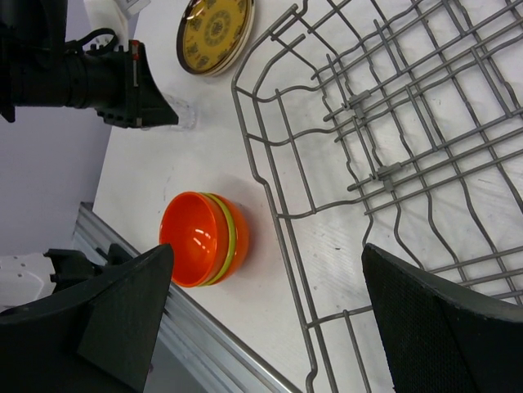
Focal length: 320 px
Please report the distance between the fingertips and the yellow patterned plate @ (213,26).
44.6 cm.

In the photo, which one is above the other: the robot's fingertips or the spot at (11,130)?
The spot at (11,130).

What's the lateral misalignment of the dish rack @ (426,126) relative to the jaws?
14.7 cm to the right.

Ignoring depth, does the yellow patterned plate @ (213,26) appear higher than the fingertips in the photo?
Yes.

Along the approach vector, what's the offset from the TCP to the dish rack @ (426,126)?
16.0 cm.

